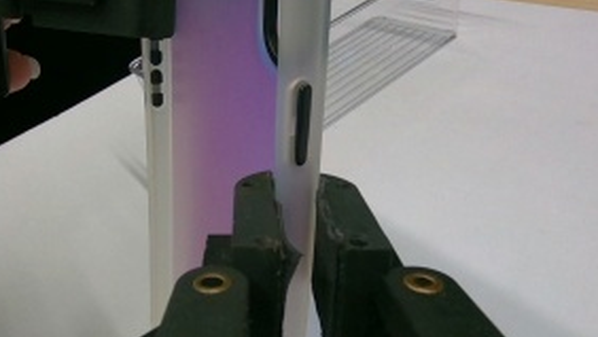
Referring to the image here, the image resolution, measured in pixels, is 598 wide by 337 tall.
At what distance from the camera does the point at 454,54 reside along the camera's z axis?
0.39 meters

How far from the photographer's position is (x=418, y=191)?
10.89 inches

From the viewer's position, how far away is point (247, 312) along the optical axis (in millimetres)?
64

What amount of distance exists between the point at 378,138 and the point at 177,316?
27.2cm

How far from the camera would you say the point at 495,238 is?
24.2cm

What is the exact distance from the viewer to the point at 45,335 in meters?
0.24

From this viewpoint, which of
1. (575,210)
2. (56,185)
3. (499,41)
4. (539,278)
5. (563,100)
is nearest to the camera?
(539,278)

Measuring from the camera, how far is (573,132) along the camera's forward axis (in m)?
0.29

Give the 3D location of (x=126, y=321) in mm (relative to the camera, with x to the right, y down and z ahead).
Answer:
(-95, 83, 241)

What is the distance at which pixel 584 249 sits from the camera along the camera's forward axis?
230 mm

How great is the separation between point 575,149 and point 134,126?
328 millimetres

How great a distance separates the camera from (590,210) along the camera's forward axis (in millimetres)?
245

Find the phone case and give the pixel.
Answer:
[223, 111]

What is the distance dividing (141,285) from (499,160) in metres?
0.22

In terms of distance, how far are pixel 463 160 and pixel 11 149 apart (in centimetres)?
39.2

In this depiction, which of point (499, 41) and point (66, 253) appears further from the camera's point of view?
point (499, 41)

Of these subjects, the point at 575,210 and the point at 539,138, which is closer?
the point at 575,210

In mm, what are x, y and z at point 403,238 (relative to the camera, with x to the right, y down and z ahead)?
(55, 38, 253)
